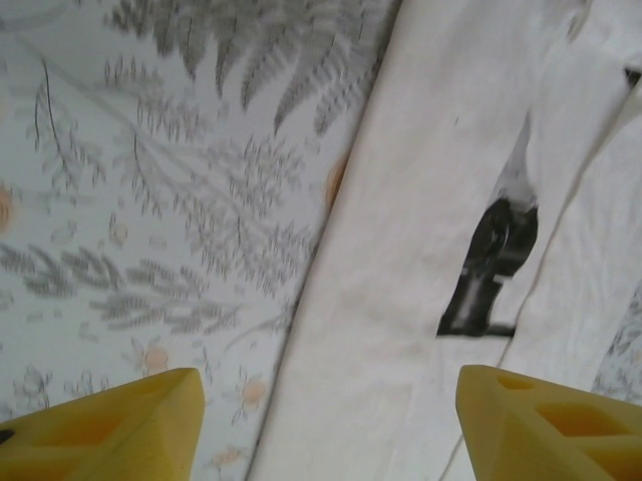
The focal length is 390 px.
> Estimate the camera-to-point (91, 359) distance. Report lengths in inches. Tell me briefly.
Roughly 7.5 inches.
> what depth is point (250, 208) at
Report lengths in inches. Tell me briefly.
It's about 7.8 inches away.
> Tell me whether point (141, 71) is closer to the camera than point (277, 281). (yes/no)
Yes.
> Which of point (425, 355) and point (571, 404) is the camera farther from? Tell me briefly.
The farther one is point (425, 355).
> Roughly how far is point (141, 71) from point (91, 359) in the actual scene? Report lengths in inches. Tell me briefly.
Best guess: 5.4 inches.
